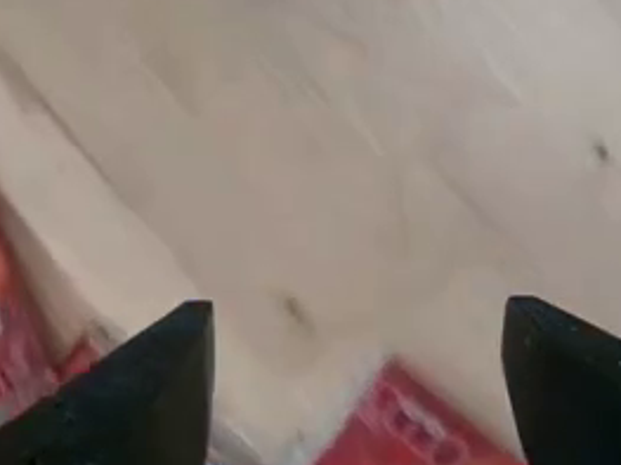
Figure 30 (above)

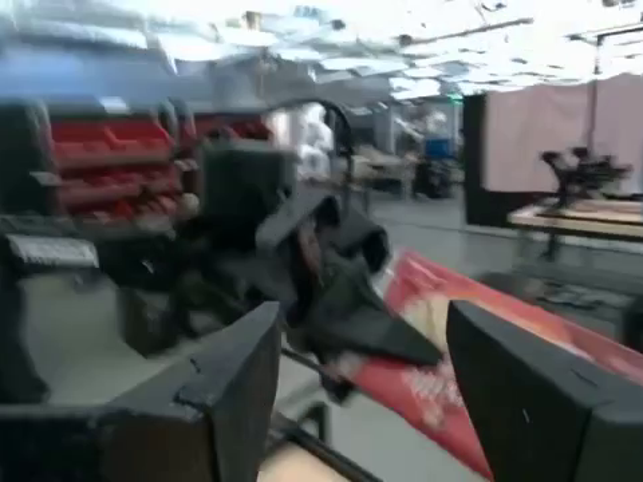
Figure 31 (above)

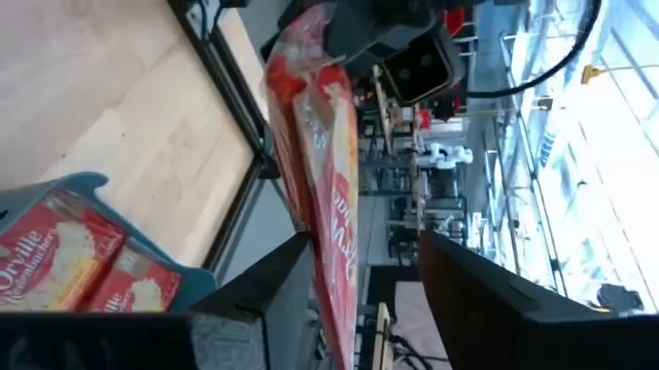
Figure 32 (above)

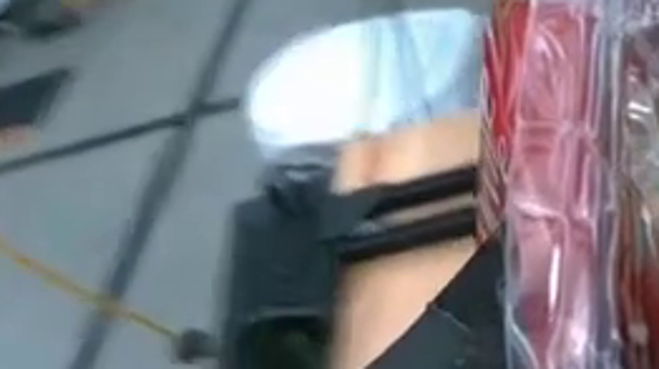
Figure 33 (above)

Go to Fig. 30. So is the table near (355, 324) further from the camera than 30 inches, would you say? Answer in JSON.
{"estimate": false}

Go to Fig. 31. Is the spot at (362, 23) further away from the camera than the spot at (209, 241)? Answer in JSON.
{"estimate": true}

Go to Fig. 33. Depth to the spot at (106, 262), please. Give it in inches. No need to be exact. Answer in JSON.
{"estimate_in": 99}

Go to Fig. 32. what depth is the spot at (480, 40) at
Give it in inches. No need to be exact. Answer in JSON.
{"estimate_in": 180}

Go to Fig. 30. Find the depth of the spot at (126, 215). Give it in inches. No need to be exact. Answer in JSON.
{"estimate_in": 13}

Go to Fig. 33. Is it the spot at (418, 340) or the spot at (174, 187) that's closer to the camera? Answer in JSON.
{"estimate": "spot at (418, 340)"}

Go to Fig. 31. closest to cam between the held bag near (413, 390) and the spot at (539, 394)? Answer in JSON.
{"estimate": "spot at (539, 394)"}

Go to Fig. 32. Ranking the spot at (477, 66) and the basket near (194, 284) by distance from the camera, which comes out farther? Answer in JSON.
{"estimate": "spot at (477, 66)"}

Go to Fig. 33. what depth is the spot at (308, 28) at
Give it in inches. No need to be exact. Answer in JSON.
{"estimate_in": 122}

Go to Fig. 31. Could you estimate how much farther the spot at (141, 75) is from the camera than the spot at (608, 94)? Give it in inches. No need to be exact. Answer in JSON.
{"estimate_in": 79}

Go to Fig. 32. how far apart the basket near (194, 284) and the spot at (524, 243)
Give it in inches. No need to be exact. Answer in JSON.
{"estimate_in": 180}

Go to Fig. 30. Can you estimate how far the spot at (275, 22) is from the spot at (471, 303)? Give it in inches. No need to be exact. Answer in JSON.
{"estimate_in": 5}

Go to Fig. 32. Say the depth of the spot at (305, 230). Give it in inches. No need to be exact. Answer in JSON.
{"estimate_in": 4}

